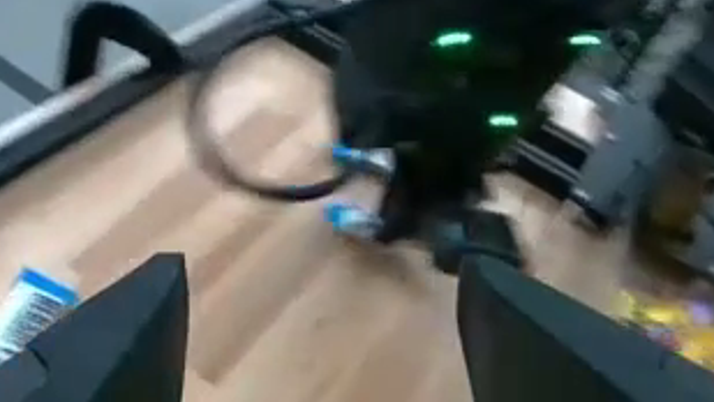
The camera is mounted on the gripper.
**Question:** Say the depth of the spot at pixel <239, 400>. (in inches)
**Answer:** 16.0 in

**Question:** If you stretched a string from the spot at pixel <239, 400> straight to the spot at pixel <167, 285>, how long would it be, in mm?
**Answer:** 333 mm

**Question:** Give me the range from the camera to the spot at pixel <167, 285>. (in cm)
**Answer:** 9.0 cm

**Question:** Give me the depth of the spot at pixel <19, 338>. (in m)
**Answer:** 0.372 m

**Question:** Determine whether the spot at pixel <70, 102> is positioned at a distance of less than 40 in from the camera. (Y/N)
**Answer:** Y

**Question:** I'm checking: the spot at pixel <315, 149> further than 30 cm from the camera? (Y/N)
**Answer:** Y

